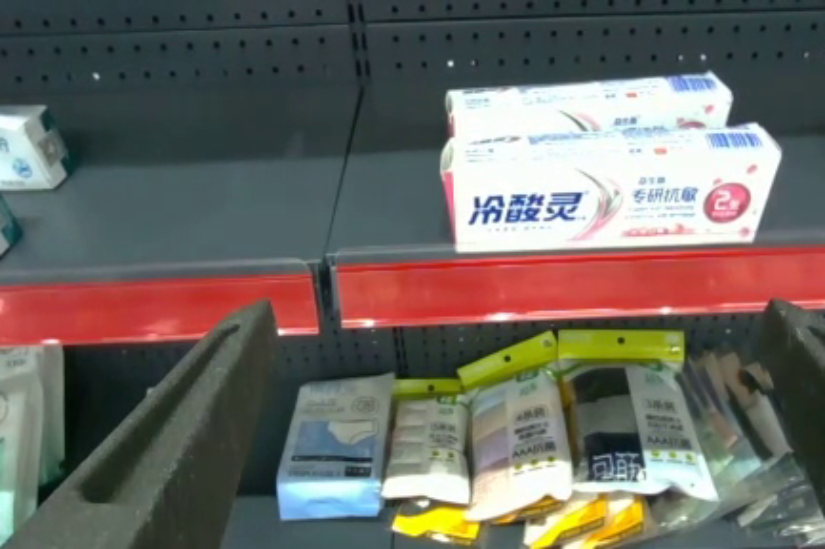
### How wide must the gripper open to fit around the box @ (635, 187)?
6.3 cm.

